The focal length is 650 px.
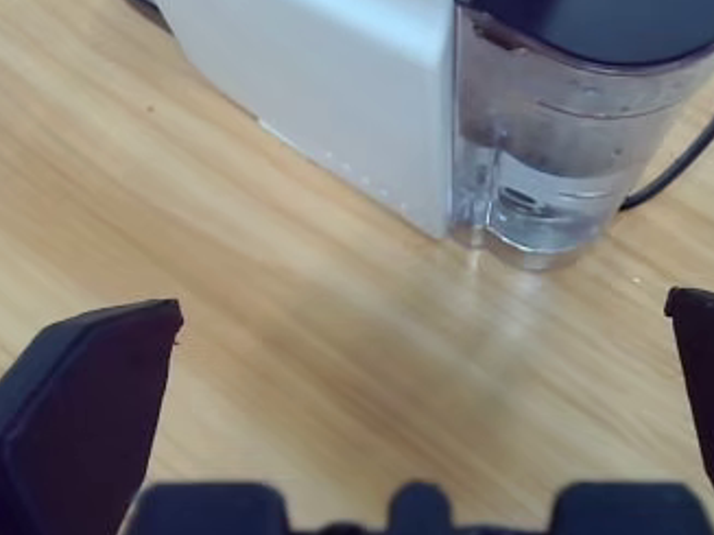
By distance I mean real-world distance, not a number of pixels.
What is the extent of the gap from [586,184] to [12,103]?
0.333 meters

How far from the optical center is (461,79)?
21.0 cm

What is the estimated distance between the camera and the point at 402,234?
1.128 ft

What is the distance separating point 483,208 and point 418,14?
0.109 meters

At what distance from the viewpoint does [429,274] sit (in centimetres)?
33.5

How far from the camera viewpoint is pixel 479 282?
0.329 meters

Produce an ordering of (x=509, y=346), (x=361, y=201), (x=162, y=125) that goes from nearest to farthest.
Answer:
(x=509, y=346)
(x=361, y=201)
(x=162, y=125)

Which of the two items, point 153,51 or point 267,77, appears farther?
point 153,51

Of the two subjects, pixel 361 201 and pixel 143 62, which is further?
pixel 143 62

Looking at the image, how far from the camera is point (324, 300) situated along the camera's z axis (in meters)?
0.337

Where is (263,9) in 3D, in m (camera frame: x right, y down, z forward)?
(-0.035, -0.097, 0.262)

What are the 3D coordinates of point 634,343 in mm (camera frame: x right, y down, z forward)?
(137, 37, 307)

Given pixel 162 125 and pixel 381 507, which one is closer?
pixel 381 507

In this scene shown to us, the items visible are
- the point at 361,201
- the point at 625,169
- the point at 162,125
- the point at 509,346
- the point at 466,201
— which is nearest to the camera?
the point at 625,169

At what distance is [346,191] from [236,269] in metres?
0.071

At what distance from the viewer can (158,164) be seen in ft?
1.239

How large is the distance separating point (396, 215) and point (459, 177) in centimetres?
8.2

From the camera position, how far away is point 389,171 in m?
0.302

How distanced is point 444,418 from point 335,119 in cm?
14.8

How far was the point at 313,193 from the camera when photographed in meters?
0.359

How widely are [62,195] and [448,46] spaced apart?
10.23 inches

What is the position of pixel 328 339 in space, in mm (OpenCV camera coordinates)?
(-14, 37, 330)

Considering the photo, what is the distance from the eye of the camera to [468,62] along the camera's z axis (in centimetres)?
20.1
